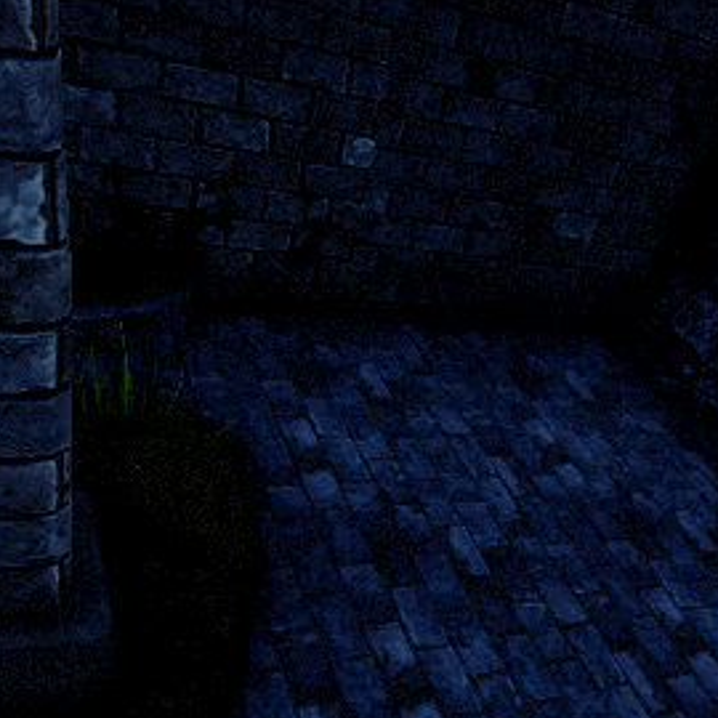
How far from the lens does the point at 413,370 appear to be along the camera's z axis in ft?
18.1

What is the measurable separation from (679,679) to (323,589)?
5.58 feet

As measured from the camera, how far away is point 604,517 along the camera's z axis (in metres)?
4.56

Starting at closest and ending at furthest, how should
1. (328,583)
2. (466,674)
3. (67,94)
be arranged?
1. (466,674)
2. (328,583)
3. (67,94)

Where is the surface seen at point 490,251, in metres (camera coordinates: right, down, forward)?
(0.92, -0.67, 5.91)

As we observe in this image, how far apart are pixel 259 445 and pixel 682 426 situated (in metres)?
2.94

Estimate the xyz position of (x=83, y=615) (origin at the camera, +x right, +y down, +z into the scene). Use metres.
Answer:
(-0.84, 0.82, 2.76)

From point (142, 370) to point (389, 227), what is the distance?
5.74 ft

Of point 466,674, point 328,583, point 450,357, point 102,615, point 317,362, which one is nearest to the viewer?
point 102,615

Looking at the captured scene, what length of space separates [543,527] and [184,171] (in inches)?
106

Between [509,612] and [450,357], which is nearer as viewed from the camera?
[509,612]

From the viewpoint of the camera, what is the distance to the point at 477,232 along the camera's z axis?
5804mm

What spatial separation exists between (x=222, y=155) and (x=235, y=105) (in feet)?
0.89

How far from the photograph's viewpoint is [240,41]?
16.0ft

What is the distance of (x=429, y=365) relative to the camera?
18.4 feet

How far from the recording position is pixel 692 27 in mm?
5462

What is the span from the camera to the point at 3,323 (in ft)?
7.33

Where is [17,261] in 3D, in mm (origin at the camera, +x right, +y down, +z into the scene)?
(-726, -176, 2173)

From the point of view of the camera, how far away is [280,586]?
3.68m

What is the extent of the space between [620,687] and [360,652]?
1.18 meters

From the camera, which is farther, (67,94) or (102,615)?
(67,94)

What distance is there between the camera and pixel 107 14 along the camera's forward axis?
4.68 meters

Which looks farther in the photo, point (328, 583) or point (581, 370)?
point (581, 370)
